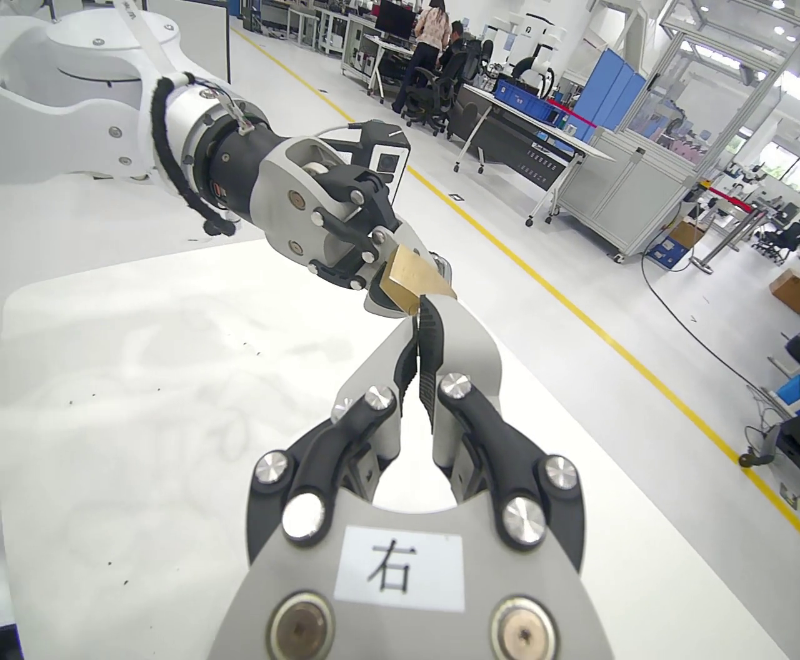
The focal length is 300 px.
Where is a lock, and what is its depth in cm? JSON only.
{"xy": [415, 278], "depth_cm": 17.8}
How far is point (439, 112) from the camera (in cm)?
406.1
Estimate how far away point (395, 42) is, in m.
4.05
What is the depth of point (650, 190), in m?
2.45
